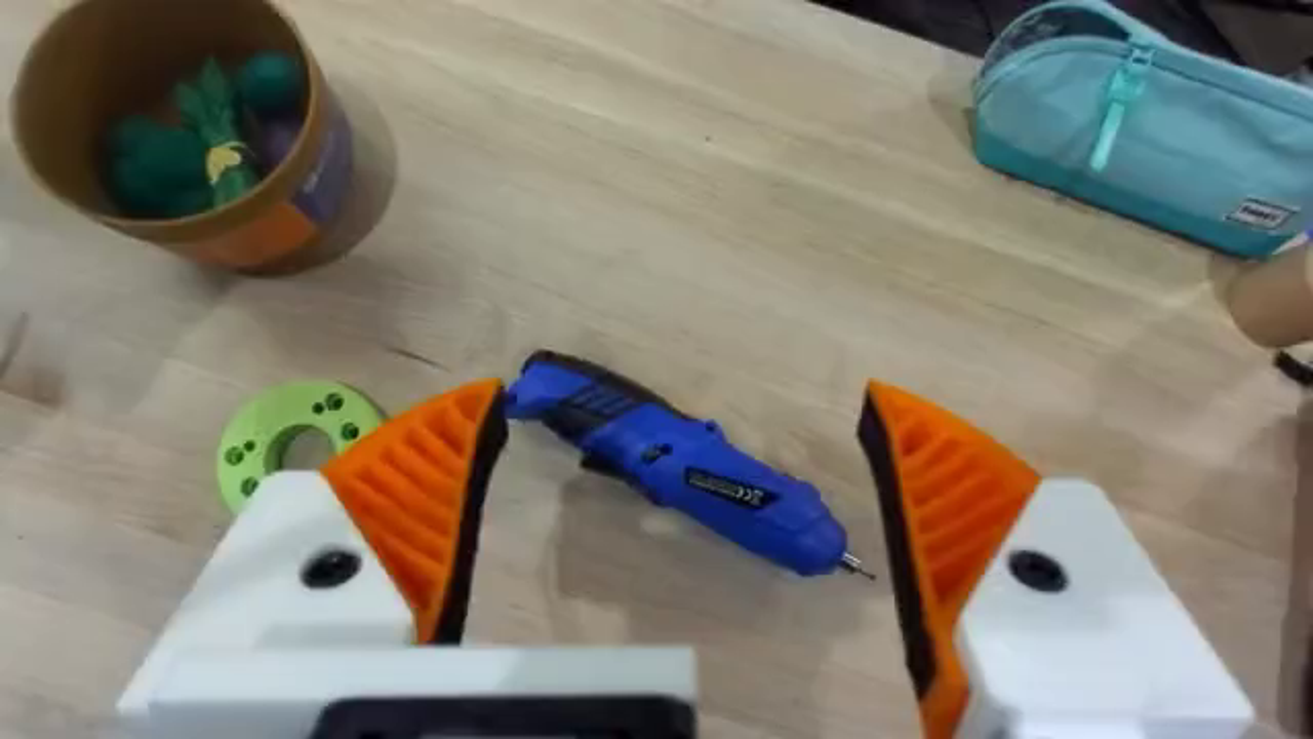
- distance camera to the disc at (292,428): 41.1cm.
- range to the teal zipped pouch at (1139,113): 42.4cm.
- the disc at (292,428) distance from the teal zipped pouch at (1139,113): 50.5cm.
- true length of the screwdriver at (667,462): 20.0cm.
